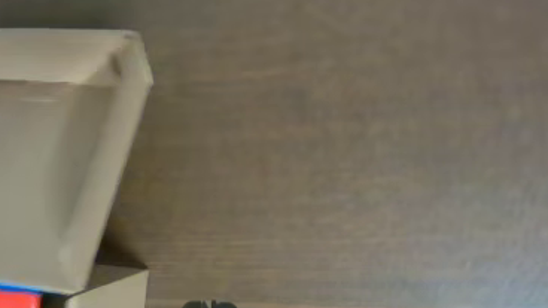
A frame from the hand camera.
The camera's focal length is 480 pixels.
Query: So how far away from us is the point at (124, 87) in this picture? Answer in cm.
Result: Close to 28 cm.
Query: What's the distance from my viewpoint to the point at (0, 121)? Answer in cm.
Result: Close to 28 cm.
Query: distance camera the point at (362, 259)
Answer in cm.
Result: The point at (362, 259) sits about 31 cm away.
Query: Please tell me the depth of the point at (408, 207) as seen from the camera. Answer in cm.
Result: I'd say 31 cm.
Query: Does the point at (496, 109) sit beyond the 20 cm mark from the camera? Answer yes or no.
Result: yes
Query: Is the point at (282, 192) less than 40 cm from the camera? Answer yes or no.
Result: yes
